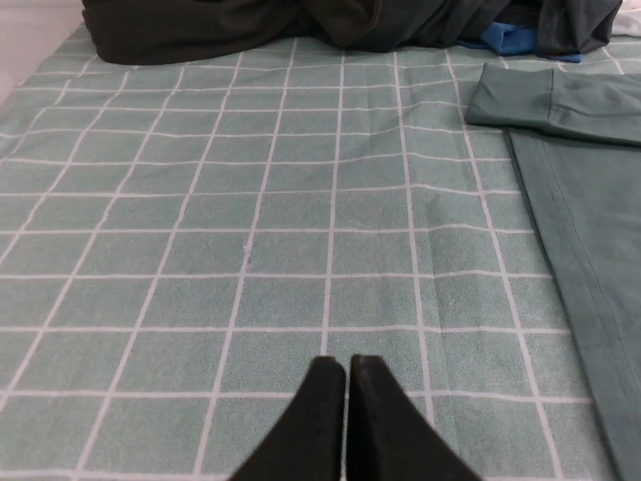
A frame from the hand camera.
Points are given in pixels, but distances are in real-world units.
distance between the spot at pixel <368, 178> and the spot at pixel <142, 444>: 22.1 cm.
depth margin the spot at pixel <448, 112> over the spot at pixel <142, 444>: 21.0 cm.
spatial distance the spot at pixel <531, 304> to the spot at pixel <329, 306>: 10.3 cm.
depth reading for the spot at pixel <419, 88>: 50.4 cm.
measured depth of the spot at pixel <368, 178>: 40.2 cm.
the spot at pixel <179, 193> z distance from camera: 40.1 cm.
the spot at pixel <329, 306> range from camera: 31.3 cm.
